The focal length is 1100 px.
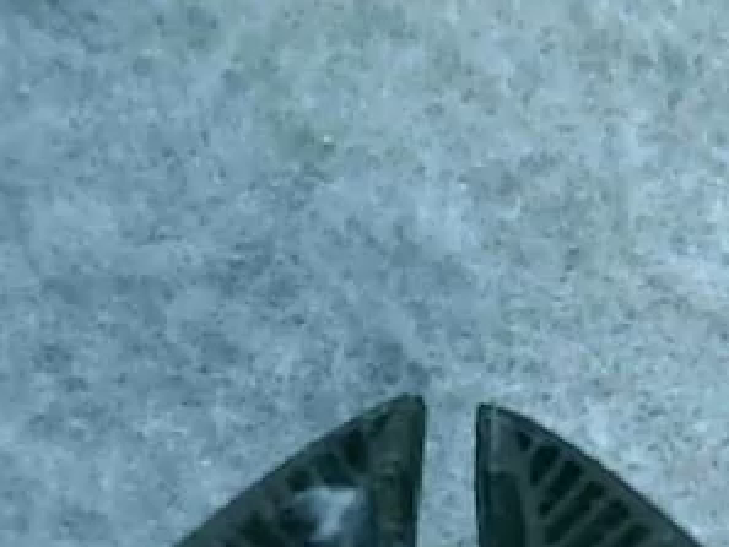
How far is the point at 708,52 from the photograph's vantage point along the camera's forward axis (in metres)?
0.136

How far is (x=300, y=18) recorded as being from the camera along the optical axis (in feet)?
0.455

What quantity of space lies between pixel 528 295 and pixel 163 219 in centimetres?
4.5

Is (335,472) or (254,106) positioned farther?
(254,106)

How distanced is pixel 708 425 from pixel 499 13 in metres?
0.058

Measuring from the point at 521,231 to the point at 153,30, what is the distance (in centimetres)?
5.1

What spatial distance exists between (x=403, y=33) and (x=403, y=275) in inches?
1.20

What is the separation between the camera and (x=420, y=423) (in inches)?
4.91

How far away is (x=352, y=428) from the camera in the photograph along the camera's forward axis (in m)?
0.117

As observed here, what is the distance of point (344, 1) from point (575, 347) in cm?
5.2

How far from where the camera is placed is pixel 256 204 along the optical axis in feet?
0.450

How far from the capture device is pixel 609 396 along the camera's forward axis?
0.438ft

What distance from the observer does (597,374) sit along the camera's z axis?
0.134m

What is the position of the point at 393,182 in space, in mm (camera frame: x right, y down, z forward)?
(4, -11, 136)

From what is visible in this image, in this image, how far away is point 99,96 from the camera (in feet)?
0.456

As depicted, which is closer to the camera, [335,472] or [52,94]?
[335,472]

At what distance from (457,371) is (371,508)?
0.030 metres

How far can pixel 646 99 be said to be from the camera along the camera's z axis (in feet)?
0.445

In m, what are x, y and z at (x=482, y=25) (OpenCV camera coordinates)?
(0.015, -0.031, 0.137)

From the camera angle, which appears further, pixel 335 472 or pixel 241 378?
pixel 241 378

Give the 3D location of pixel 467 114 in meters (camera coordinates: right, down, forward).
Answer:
(0.013, -0.020, 0.137)
